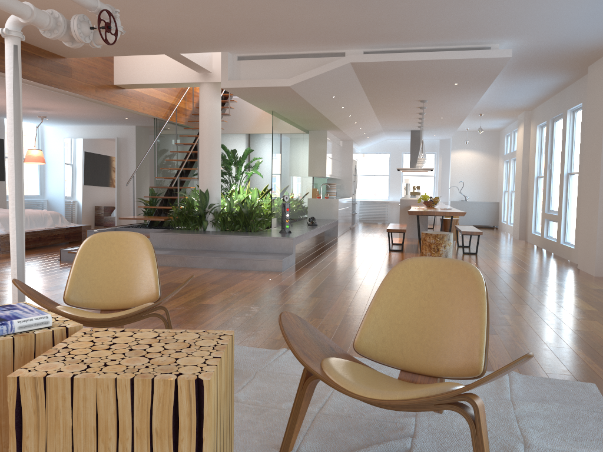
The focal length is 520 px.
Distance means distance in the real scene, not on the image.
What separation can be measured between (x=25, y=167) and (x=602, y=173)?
11069mm

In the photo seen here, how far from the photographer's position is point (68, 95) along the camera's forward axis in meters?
7.32

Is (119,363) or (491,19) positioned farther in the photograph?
(491,19)

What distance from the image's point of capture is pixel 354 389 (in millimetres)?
1755

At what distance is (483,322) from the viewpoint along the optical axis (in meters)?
2.05

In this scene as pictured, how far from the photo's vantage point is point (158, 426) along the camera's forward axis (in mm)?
1414

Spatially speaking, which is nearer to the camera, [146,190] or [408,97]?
[408,97]

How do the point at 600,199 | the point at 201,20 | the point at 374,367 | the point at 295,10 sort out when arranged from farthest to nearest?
the point at 600,199 > the point at 201,20 > the point at 295,10 > the point at 374,367

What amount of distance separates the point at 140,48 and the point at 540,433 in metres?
5.96

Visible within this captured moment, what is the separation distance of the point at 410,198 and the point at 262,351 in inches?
361

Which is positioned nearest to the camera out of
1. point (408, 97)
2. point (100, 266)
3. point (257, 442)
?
point (257, 442)

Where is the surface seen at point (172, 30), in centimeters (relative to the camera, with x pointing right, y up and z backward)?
(-138, 211, -562)

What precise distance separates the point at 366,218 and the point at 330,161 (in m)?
4.78

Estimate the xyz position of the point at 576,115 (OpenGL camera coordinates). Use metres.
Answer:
(4.32, 1.74, -8.21)

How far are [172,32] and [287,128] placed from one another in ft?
12.7

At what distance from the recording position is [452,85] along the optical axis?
7441mm

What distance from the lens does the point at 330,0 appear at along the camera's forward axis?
4.66 metres

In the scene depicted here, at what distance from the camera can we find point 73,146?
11.7 metres

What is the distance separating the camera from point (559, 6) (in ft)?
15.5

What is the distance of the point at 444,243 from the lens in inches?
300

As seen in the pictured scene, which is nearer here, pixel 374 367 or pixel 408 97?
pixel 374 367

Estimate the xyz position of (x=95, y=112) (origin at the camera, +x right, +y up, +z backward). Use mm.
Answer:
(-3772, 2072, -9544)

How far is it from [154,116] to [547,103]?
7113mm
